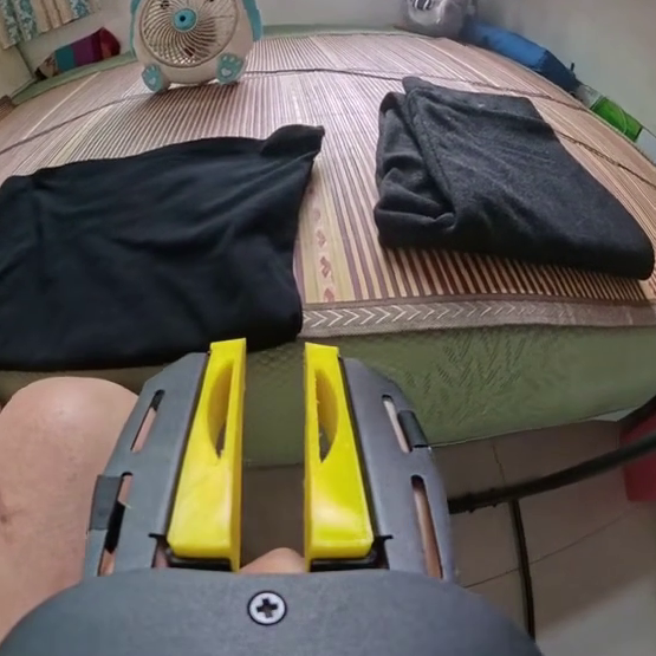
The surface at [88, 177]: less than 70 centimeters from camera?
(A) No (B) Yes
(B)
What is the depth value of the surface at [192, 254]?
(A) 58.7 centimeters (B) 31.0 centimeters (C) 111.0 centimeters
(B)
Could you check which is nearer to the camera, the surface at [154, 136] or the surface at [372, 305]?
(A) the surface at [372, 305] (B) the surface at [154, 136]
(A)
How far is the surface at [422, 141] from me, looking through this camera?
(A) 38.5 centimeters (B) 24.7 centimeters
(A)
